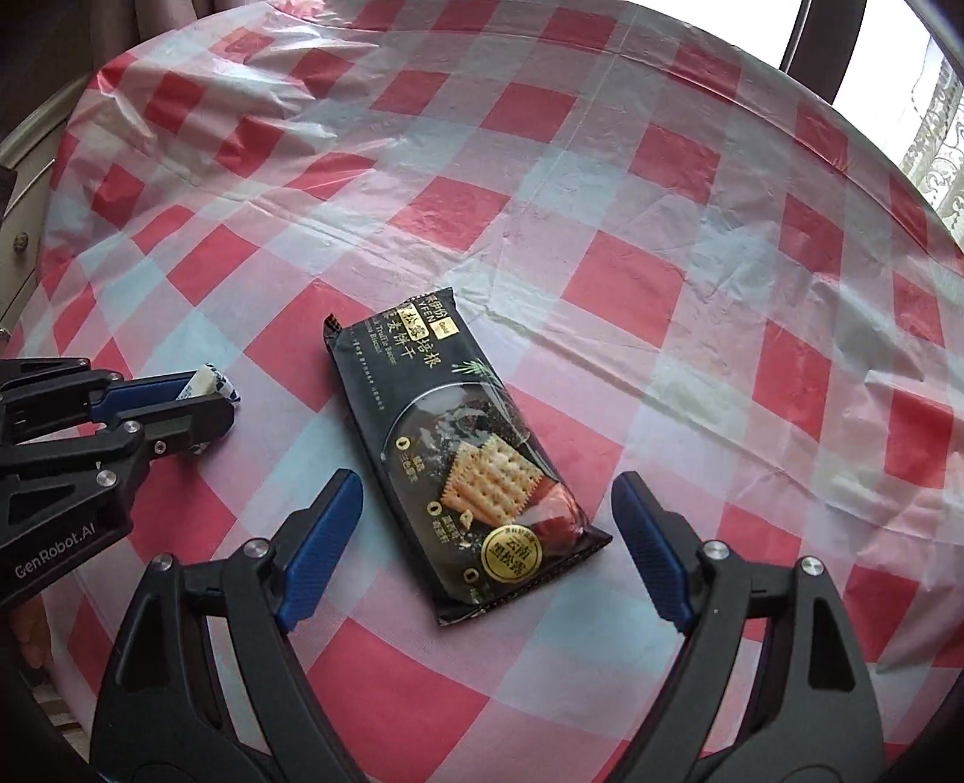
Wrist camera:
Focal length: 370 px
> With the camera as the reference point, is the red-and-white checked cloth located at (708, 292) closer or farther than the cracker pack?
Farther.
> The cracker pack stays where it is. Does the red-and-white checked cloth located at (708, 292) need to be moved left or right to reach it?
Left.
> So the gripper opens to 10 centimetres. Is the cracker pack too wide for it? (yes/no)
No.
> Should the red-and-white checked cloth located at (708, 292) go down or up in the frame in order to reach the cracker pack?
Down.
